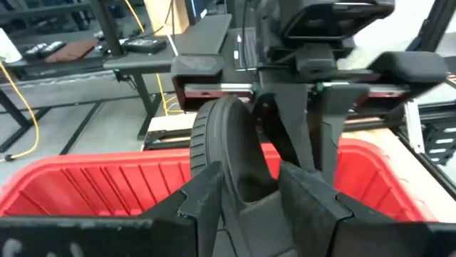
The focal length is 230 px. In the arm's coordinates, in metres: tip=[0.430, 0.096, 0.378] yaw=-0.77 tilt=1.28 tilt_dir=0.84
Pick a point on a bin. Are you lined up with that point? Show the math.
Bin: pixel (110, 184)
Going straight down, the gripper lands at: (252, 179)
Error right in the image ≈ -0.240 m
Error up in the image ≈ 0.181 m (as if seen from straight overhead; perspective puts the point's pixel below the landing spot)
Image right, in the arm's axes = (cos(yaw), sin(yaw)) = (cos(-0.77), sin(-0.77)) = (0.718, -0.696)
Image up, in the arm's axes = (-sin(yaw), cos(yaw)) = (0.696, 0.718)
Move = error right × image right + error up × image up = -0.240 × (0.718, -0.696) + 0.181 × (0.696, 0.718) = (-0.046, 0.297) m
Target = tip + move = (0.430, 0.096) + (-0.046, 0.297) = (0.384, 0.393) m
Length of the move = √((-0.046)² + 0.297²) = 0.301 m
Lined up (within 0.02 m)? 0.301 ≥ 0.02, so no
